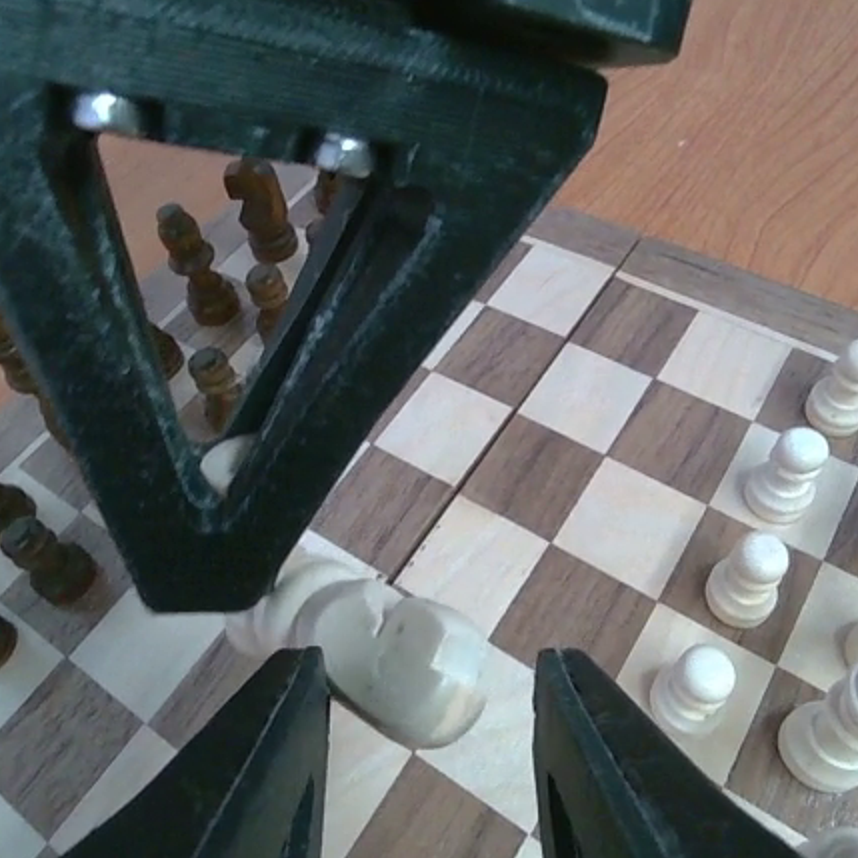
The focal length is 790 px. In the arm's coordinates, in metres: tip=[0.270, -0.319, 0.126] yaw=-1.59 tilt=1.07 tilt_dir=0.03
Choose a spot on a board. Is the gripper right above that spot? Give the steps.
Board: pixel (543, 489)
Going straight down, the gripper lands at: (432, 699)
Offset right in the picture ≈ 0.021 m
Offset up in the picture ≈ 0.080 m
Picture right, in the arm's axes = (cos(yaw), sin(yaw)) = (cos(-1.59), sin(-1.59)) = (-0.019, -1.000)
Picture up, in the arm's axes = (-sin(yaw), cos(yaw)) = (1.000, -0.019)
Move = offset right * picture right + offset up * picture up = 0.021 * (-0.019, -1.000) + 0.080 * (1.000, -0.019) = (0.080, -0.023) m
Target = tip + move = (0.270, -0.319) + (0.080, -0.023) = (0.350, -0.342) m
Length of the move = sqrt(0.080^2 + (-0.023)^2) = 0.083 m
Lined up (within 0.02 m)? 0.083 >= 0.02, so no
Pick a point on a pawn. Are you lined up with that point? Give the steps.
Pawn: pixel (779, 485)
Going straight down, the gripper lands at: (432, 699)
Offset right in the picture ≈ 0.078 m
Offset up in the picture ≈ 0.073 m
Picture right, in the arm's axes = (cos(yaw), sin(yaw)) = (cos(-1.59), sin(-1.59)) = (-0.019, -1.000)
Picture up, in the arm's axes = (-sin(yaw), cos(yaw)) = (1.000, -0.019)
Move = offset right * picture right + offset up * picture up = 0.078 * (-0.019, -1.000) + 0.073 * (1.000, -0.019) = (0.072, -0.079) m
Target = tip + move = (0.270, -0.319) + (0.072, -0.079) = (0.342, -0.398) m
Length of the move = sqrt(0.072^2 + (-0.079)^2) = 0.107 m
Lined up (within 0.02 m)? 0.107 >= 0.02, so no
